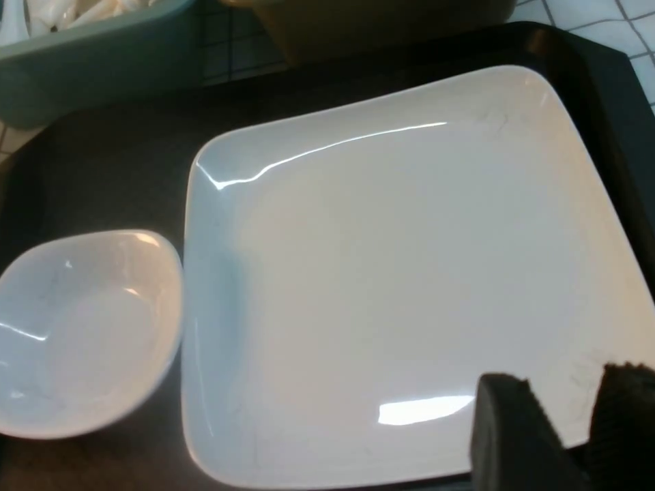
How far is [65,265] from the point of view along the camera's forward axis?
392mm

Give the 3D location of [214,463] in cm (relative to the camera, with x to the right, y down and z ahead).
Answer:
(-5.8, 11.2, 31.6)

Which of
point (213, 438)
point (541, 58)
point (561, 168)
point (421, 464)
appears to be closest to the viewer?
point (421, 464)

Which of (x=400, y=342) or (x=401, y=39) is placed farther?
(x=401, y=39)

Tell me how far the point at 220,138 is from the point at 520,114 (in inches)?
7.81

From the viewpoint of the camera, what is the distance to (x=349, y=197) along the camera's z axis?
15.85 inches

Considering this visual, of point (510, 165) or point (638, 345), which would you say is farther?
point (510, 165)

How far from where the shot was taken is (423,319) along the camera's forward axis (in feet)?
1.129

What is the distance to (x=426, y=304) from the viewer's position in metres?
0.349

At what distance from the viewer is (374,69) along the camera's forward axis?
0.463 m

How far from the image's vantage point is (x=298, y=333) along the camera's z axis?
357 millimetres

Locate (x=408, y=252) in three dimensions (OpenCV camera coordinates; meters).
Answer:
(0.048, 0.004, 0.370)

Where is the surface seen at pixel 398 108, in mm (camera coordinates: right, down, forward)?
(48, -92, 420)

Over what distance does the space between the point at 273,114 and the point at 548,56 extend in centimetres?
19.7

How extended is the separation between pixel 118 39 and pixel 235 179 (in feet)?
0.403

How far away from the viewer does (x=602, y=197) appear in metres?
0.347

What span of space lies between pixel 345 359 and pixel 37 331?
7.75 inches

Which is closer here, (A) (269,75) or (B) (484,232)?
(B) (484,232)

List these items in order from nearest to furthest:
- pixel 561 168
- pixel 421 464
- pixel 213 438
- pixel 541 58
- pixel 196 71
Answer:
pixel 421 464
pixel 213 438
pixel 561 168
pixel 541 58
pixel 196 71

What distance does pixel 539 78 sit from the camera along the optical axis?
39.1 cm

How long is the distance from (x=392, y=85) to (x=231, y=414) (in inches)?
10.25

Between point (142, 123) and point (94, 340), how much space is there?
0.609ft

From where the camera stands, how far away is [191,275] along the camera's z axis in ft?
1.260
